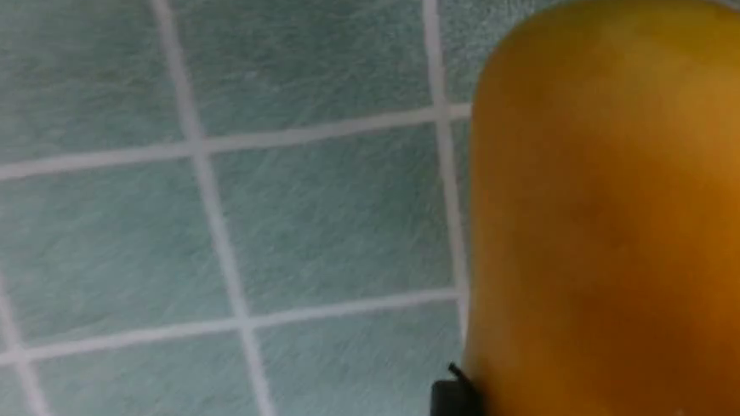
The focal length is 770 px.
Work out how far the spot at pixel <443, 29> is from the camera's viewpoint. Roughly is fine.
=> 6 in.
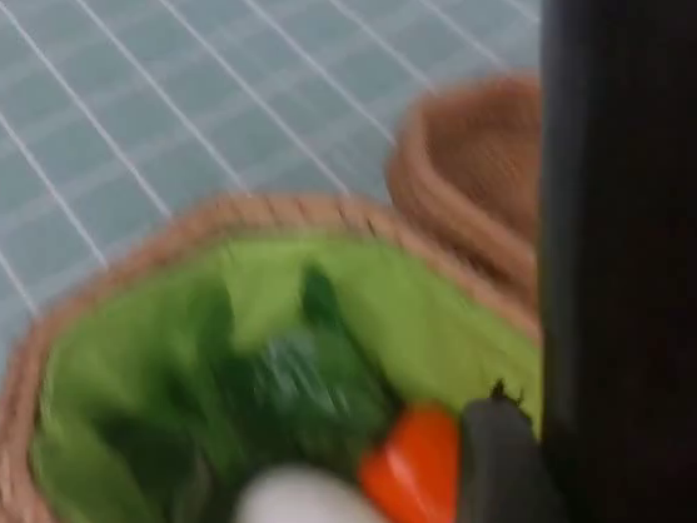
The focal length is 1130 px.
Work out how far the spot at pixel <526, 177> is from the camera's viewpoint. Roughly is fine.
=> 21 in.
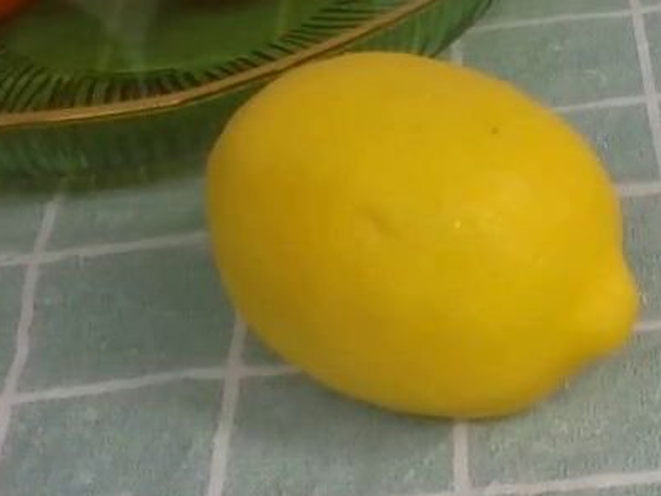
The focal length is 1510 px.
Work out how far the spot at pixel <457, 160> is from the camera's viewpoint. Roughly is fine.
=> 10 in.
